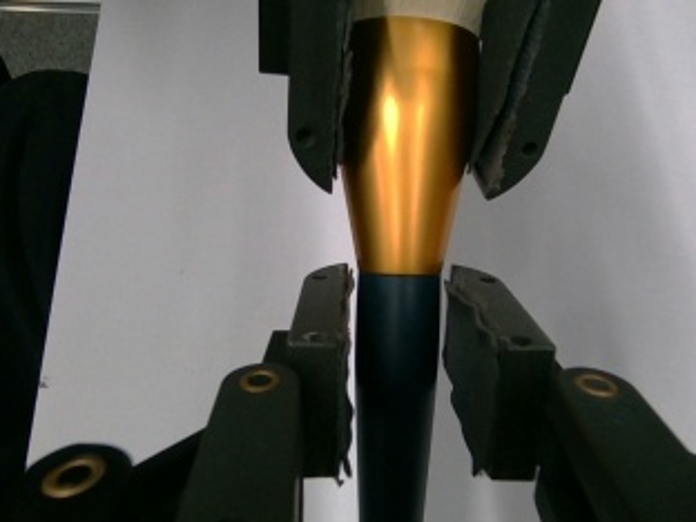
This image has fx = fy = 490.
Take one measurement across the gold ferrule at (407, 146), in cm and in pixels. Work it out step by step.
Physical span ~ 2.0 cm
Edge pixels: (344, 141), (466, 151)
Span in pixels = sqrt((466 - 344)**2 + (151 - 141)**2) = 122 px
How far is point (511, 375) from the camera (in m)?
0.064
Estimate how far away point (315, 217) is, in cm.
19.2
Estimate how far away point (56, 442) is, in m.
0.157
